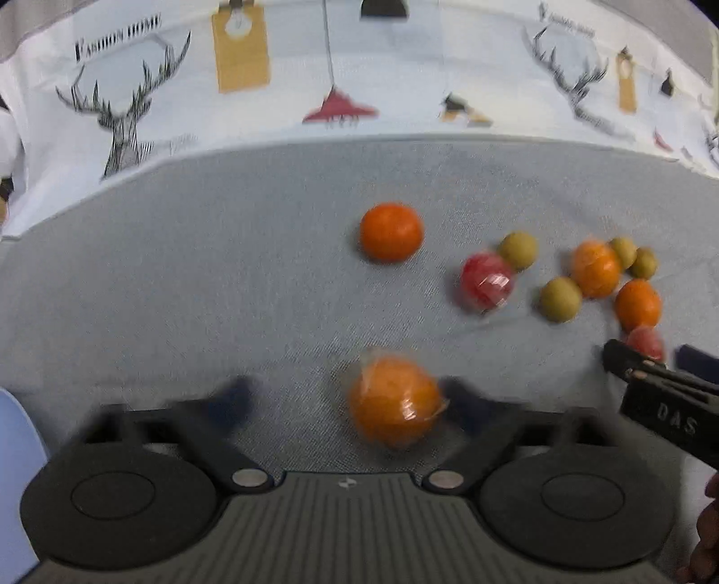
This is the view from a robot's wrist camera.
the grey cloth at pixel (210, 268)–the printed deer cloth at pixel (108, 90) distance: 32 centimeters
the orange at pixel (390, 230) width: 4 centimeters
